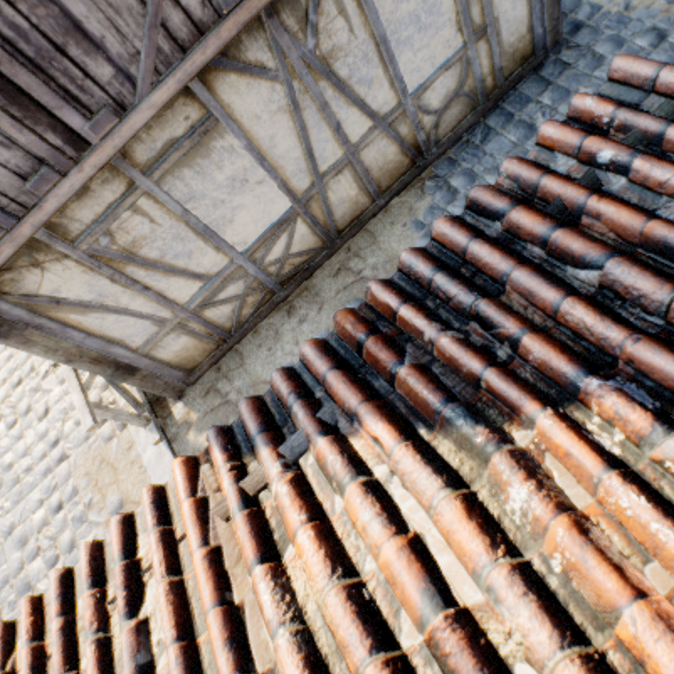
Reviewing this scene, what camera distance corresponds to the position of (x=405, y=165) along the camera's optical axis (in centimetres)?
569

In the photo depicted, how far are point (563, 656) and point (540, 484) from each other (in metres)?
0.37

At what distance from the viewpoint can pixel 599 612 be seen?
1.34 metres

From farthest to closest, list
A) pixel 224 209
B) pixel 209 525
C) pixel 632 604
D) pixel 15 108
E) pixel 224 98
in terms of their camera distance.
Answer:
1. pixel 224 209
2. pixel 224 98
3. pixel 15 108
4. pixel 209 525
5. pixel 632 604

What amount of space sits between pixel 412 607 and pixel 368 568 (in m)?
0.19

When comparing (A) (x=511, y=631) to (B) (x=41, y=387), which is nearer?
(A) (x=511, y=631)

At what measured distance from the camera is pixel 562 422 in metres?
1.55

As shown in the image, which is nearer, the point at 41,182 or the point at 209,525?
the point at 209,525

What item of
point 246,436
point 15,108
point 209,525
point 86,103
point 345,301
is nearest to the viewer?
point 209,525

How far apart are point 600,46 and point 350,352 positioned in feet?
17.5

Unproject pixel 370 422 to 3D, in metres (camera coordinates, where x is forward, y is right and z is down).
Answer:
(1.87, 0.10, 0.28)

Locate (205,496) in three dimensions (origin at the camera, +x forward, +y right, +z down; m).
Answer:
(2.18, -0.53, 0.62)

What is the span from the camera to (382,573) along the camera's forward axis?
1689 millimetres

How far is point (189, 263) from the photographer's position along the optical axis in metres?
4.80

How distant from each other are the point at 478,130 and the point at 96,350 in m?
4.55

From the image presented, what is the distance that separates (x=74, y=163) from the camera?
3165 millimetres

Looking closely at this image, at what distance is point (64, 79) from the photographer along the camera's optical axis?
2.80m

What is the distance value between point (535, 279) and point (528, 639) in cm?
100

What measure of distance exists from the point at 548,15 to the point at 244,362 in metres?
4.79

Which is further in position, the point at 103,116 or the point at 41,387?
the point at 41,387

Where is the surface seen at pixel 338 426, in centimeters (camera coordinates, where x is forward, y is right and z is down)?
(205, 0, 32)

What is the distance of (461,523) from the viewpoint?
1.55 meters

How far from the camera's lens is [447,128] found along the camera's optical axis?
5662 mm
